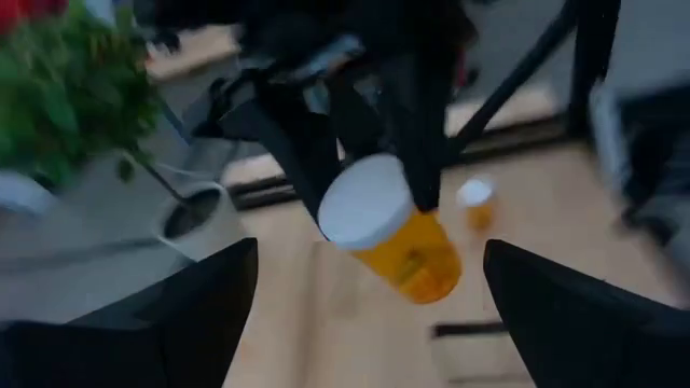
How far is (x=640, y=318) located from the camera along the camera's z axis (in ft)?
0.201

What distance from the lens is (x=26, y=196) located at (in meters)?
3.328

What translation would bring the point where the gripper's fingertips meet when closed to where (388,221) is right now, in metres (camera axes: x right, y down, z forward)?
(0.006, -0.010, 0.025)

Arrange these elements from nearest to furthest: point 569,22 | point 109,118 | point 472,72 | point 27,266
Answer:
point 109,118 < point 569,22 < point 472,72 < point 27,266

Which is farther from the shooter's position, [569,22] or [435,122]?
[569,22]

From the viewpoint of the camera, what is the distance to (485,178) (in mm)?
610

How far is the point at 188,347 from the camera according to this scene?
66 millimetres

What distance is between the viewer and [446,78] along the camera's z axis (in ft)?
0.467

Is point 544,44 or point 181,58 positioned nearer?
point 544,44

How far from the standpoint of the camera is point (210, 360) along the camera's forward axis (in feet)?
0.247

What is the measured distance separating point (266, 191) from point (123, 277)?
1932 millimetres

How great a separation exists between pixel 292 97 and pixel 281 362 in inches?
17.27

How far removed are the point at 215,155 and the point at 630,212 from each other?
280.6cm

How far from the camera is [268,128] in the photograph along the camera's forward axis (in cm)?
16.9

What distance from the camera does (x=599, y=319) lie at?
66mm

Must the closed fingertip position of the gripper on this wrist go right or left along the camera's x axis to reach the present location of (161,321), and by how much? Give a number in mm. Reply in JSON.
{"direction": "left", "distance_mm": 41}

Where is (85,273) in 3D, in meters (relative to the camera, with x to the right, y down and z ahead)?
(-1.776, 0.516, 2.345)

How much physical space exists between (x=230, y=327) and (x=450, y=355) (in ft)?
1.363

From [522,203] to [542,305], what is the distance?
52.2cm

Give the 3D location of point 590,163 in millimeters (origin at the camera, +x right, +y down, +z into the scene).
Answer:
(393, -55, 559)

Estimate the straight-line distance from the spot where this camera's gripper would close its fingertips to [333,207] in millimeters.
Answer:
52

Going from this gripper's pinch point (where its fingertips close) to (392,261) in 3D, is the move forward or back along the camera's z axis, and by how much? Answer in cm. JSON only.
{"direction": "forward", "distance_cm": 3.5}

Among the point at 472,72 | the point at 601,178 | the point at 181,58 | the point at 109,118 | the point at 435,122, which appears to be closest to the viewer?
the point at 435,122

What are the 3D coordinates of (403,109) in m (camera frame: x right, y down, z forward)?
(0.021, -0.033, 0.133)

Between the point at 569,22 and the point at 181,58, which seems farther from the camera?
the point at 181,58

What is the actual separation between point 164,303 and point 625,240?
56.3 centimetres

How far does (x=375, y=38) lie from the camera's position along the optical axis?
0.135 metres
